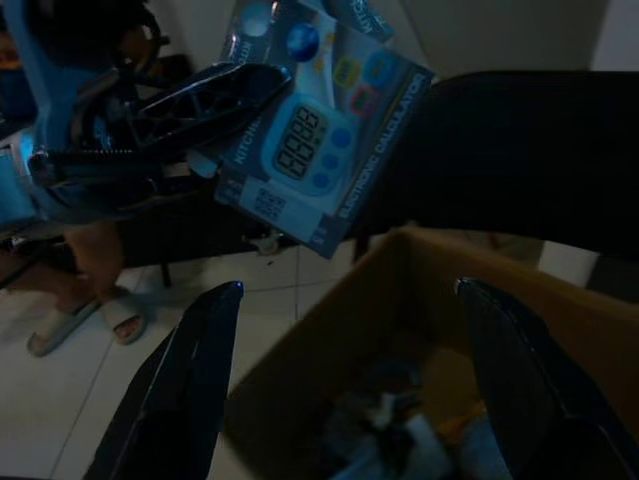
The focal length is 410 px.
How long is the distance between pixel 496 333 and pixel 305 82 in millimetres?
133

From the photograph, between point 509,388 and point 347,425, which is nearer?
point 509,388

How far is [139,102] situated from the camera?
17.2 centimetres

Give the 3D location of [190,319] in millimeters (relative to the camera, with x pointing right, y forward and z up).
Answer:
(-26, 83, -18)

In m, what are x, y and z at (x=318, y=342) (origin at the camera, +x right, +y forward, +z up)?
(-0.001, 0.415, -0.112)

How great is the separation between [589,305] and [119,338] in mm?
1066

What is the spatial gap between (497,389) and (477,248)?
35.7cm

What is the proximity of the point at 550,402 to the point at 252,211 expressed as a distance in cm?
16.2

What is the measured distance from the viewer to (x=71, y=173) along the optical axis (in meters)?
0.159

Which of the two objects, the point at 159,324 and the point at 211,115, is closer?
the point at 211,115

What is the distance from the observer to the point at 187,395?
2.71 inches

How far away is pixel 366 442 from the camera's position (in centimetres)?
42.3

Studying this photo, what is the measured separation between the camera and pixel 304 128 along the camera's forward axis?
184 mm

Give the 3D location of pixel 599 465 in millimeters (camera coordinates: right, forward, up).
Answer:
(46, 66, -38)

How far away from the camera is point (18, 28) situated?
170mm

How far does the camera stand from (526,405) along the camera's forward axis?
76 mm

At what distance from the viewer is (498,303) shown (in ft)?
0.295

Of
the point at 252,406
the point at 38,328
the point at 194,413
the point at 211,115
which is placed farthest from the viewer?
the point at 38,328

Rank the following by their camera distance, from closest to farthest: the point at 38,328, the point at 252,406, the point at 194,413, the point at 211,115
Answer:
the point at 194,413 → the point at 211,115 → the point at 252,406 → the point at 38,328

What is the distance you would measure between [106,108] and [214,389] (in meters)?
0.141

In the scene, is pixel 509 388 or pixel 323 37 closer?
pixel 509 388

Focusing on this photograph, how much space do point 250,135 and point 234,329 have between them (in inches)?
4.06

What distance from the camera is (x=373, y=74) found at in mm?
185
